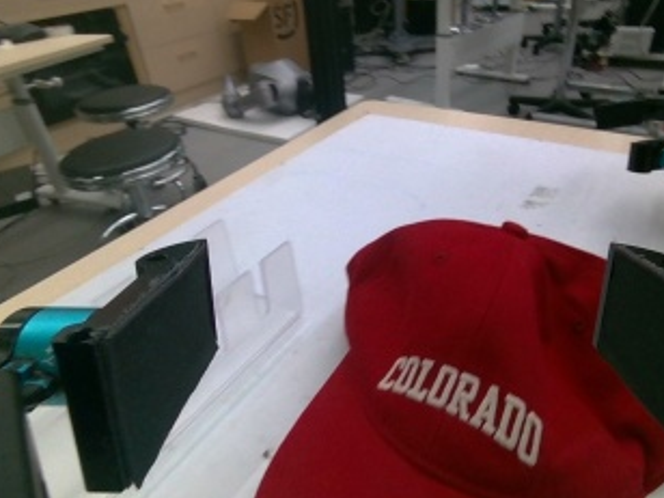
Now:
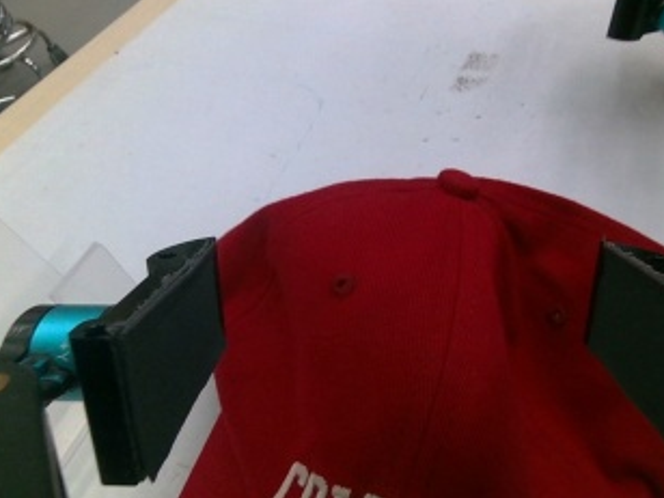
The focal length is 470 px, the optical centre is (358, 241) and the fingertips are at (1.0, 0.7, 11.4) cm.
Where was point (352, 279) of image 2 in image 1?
[446, 256]
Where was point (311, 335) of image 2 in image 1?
[418, 282]
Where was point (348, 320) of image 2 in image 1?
[441, 274]
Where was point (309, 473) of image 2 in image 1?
[408, 358]
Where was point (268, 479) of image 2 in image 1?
[378, 373]
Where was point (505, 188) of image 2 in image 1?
[547, 242]
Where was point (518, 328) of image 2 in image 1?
[550, 329]
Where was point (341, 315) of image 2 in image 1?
[437, 272]
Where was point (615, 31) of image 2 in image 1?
[632, 166]
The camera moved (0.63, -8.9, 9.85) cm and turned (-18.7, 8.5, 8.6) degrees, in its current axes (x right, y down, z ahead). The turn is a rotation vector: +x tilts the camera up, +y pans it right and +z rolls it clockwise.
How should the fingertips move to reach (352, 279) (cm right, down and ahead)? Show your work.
Same point in image 1: (446, 256)
Lens distortion: small
Without the rotation = (446, 256) rotated by (18.7, -8.5, -8.6) degrees = (367, 91)
Shift in y = 91 - 279 = -188 px
Pixels from centre = 91 - 241 = -150 px
Depth = (focal length * move down - pixels from centre * move ahead) / shift = (470 * (-8.9) - (-150) * 9.85) / (-188) = (-4183 - (-1477.5)) / (-188) = -2705.5 / (-188) = 14.4 cm
Right of the camera = (x - centre x) * depth / focal length = (352 - 358) * 14.4 / 470 = -0.2 cm
Down from the camera = (y - centre y) * depth / focal length = (279 - 241) * 14.4 / 470 = 1.2 cm
From the fingertips = (right, down, depth) - fingertips = (-0.2, 1.2, 14.4) - (1.0, 0.7, 11.4) = (-1.2, 0.5, 3.0) cm
Between the fingers? no
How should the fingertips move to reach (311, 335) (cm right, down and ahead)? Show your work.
Same point in image 1: (418, 282)
Lens distortion: small
Without the rotation = (418, 282) rotated by (18.7, -8.5, -8.6) degrees = (342, 122)
Shift in y = 122 - 335 = -213 px
Pixels from centre = 122 - 241 = -119 px
Depth = (focal length * move down - pixels from centre * move ahead) / shift = (470 * (-8.9) - (-119) * 9.85) / (-213) = (-4183 - (-1172.15)) / (-213) = -3010.85 / (-213) = 14.1 cm
Right of the camera = (x - centre x) * depth / focal length = (311 - 358) * 14.1 / 470 = -1.4 cm
Down from the camera = (y - centre y) * depth / focal length = (335 - 241) * 14.1 / 470 = 2.8 cm
From the fingertips = (right, down, depth) - fingertips = (-1.4, 2.8, 14.1) - (1.0, 0.7, 11.4) = (-2.4, 2.1, 2.7) cm
Between the fingers? no
